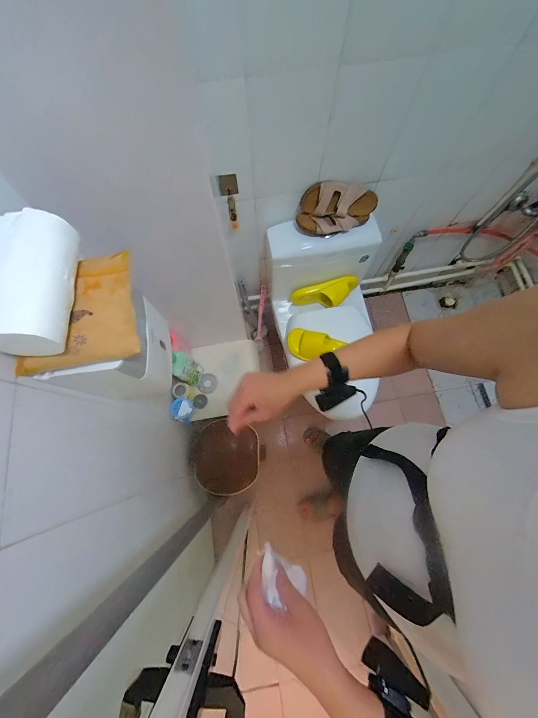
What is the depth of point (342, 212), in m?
0.84
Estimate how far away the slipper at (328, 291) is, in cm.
111.0
